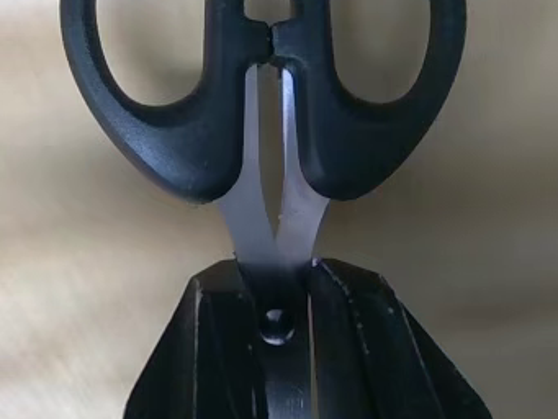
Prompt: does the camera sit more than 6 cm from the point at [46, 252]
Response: Yes.

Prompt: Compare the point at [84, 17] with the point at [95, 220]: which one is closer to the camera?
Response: The point at [84, 17].

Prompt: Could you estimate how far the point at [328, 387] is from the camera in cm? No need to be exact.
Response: 8 cm.

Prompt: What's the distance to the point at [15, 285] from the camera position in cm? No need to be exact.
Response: 13 cm.

